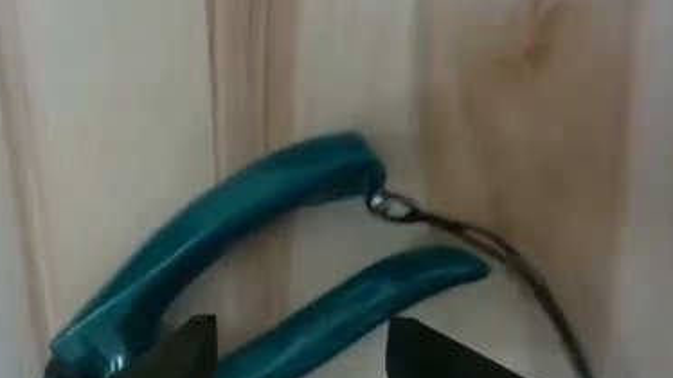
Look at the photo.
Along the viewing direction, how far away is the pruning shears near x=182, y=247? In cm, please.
11.6cm.
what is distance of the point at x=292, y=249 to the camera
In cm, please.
12.6cm.
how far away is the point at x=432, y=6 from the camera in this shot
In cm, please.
11.8cm.
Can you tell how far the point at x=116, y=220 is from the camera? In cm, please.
13.4cm.
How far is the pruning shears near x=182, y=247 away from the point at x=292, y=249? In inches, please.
1.0in.
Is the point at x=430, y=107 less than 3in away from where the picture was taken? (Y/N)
N.
